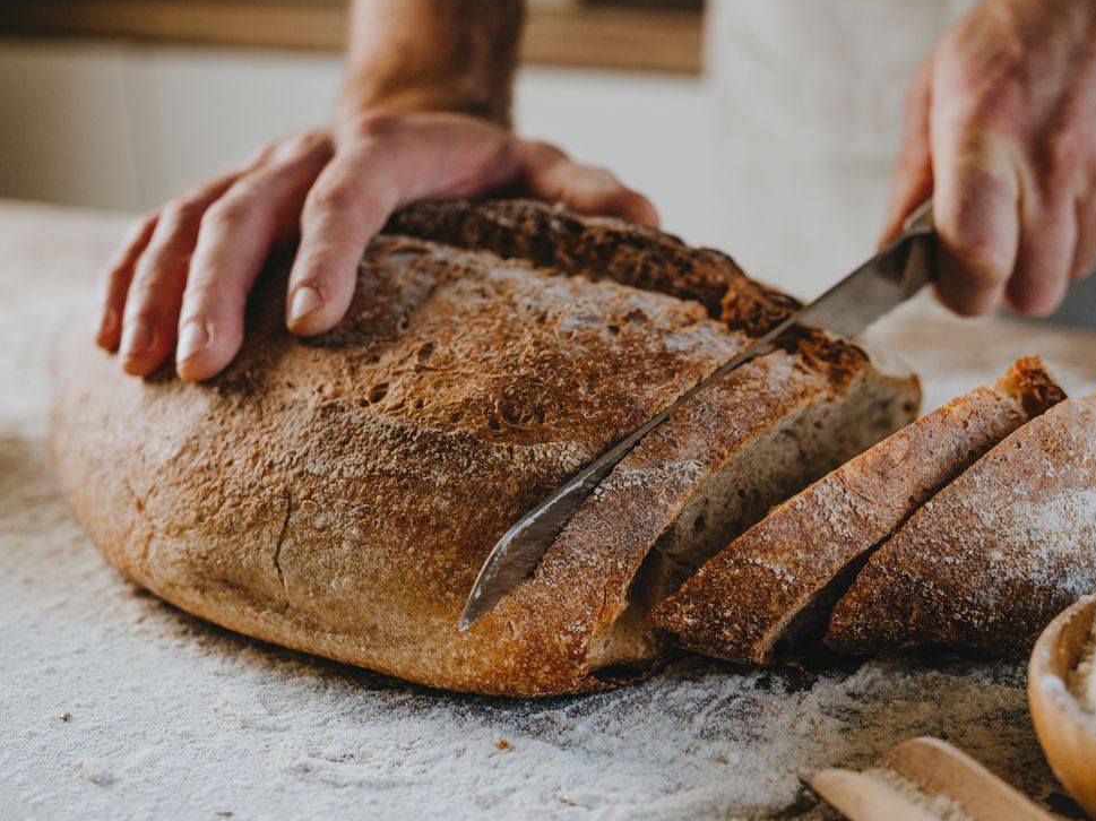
What's the camera's distance to the bread loaf @ (464, 446)? (Unit: cm) No need to be exact. Number only.
53
What's the camera's distance to the knife @ (822, 312)? (Unit: cm) No need to be exact. Number only.
59
What's the camera's distance to point (679, 286)? (Unit: cm) No need to be exact. Number only.
59
What's the camera's distance to point (520, 793)? (Unit: cm) No need to be exact. Number only.
49
What's the camera's distance to point (494, 525)? (Unit: cm) No need to be exact. Number only.
52
What's the camera's distance to point (310, 777)? (Unit: cm) No need to be exact. Number only.
50
Between the knife @ (822, 312) and the bread loaf @ (464, 446), what's the distance? (Unit: cm) No need to be exact. Number only.
12
